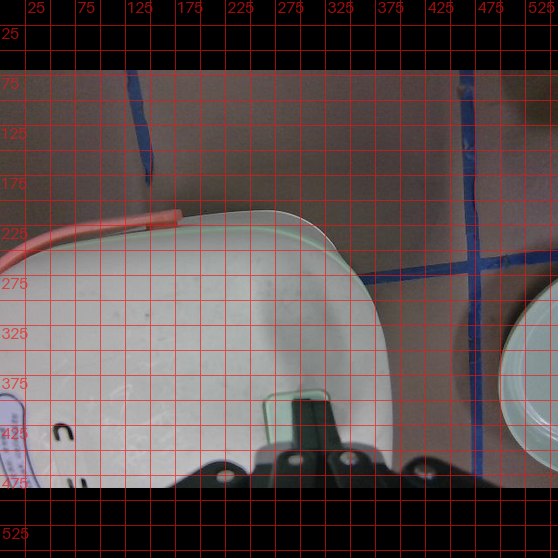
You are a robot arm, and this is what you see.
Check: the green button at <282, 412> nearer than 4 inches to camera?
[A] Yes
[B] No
[B] No
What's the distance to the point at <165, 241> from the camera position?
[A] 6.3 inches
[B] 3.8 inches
[A] 6.3 inches
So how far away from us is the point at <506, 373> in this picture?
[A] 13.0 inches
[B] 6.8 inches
[A] 13.0 inches
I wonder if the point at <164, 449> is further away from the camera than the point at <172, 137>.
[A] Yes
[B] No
[B] No
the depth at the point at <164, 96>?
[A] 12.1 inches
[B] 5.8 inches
[A] 12.1 inches
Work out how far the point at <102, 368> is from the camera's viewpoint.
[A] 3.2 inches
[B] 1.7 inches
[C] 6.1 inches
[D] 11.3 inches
[C] 6.1 inches
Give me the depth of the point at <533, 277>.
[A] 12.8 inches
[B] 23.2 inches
[A] 12.8 inches
